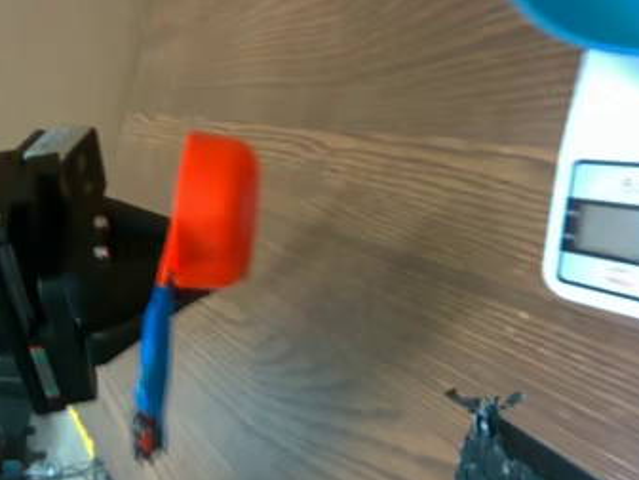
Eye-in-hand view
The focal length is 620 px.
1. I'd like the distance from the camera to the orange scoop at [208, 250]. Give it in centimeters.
22.8
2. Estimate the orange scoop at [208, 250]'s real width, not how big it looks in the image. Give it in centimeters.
3.2
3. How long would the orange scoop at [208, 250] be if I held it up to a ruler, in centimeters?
5.8
